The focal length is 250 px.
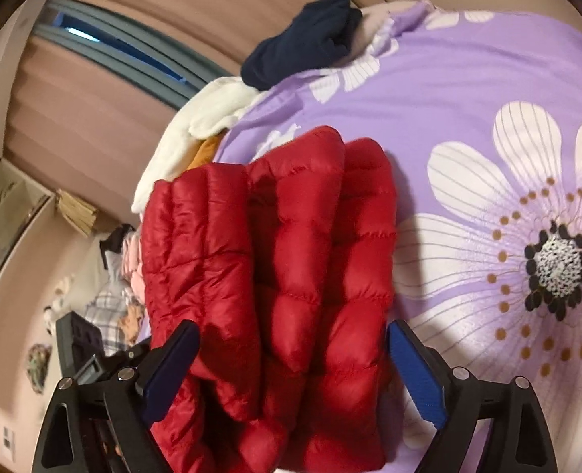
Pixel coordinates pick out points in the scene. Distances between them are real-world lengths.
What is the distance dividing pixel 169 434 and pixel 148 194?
75.8 cm

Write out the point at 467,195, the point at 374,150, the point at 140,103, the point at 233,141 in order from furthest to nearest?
1. the point at 140,103
2. the point at 233,141
3. the point at 374,150
4. the point at 467,195

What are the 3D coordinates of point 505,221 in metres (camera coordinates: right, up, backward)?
(0.125, 0.012, -0.104)

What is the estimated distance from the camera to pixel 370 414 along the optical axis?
9.2 cm

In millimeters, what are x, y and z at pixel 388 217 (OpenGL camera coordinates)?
(58, 12, -139)

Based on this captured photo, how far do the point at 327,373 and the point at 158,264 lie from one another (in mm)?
113

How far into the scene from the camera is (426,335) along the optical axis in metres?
0.117

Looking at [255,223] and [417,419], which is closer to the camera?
[417,419]

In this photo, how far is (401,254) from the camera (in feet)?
0.514

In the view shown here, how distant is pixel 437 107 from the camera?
183 mm

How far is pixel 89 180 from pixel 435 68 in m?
1.978

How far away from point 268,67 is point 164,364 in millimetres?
608

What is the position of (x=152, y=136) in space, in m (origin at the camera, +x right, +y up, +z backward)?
(-0.844, 0.623, -1.252)

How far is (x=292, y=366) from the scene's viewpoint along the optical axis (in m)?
0.107

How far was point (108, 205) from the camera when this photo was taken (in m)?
1.493

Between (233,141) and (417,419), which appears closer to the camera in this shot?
(417,419)

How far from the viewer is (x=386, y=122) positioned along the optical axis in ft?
0.776

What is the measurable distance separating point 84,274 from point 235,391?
5.814 ft

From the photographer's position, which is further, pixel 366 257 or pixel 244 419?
pixel 366 257

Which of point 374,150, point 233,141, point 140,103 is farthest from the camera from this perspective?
point 140,103

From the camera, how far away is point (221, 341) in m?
0.105

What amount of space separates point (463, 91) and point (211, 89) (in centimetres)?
71.8

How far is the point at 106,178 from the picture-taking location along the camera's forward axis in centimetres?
135.0
